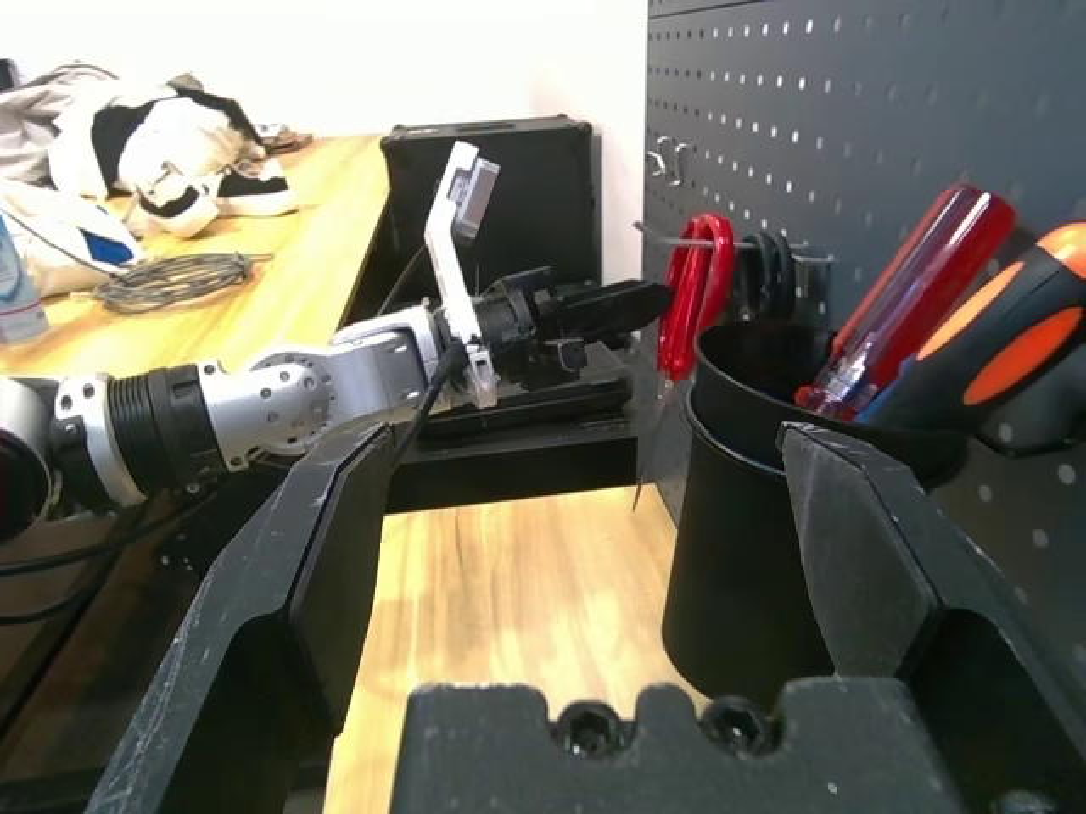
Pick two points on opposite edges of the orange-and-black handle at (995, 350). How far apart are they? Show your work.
Physical size ≈ 2.4 cm
Edge pixels: (960, 307), (1024, 386)
Apparent size = sqrt((1024 - 960)^2 + (386 - 307)^2) = 102 px
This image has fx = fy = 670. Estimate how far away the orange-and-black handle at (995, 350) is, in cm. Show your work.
Distance from the camera = focal length * physical size / apparent size = 670 * 2.4 / 102 = 15.8 cm
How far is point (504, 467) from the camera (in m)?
0.962
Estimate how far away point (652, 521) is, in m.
0.635
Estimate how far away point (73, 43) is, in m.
1.825
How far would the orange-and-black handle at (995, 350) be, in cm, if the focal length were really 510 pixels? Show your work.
Distance from the camera = focal length * physical size / apparent size = 510 * 2.4 / 102 = 12.0 cm
